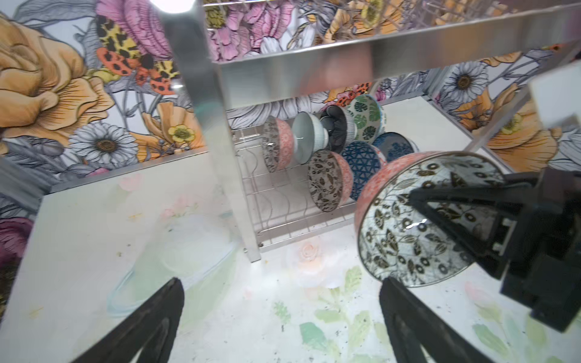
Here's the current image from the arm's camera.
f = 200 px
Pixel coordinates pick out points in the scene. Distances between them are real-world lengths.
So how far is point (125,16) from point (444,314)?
Approximately 0.721 m.
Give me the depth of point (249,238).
Roughly 0.314 m.
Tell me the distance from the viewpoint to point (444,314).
It's roughly 0.354 m from the lens.
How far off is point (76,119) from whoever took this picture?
Somewhere near 0.427 m.
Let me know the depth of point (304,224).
About 0.443 m from the camera.
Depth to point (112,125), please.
About 0.462 m.
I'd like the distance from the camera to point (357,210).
About 0.183 m.
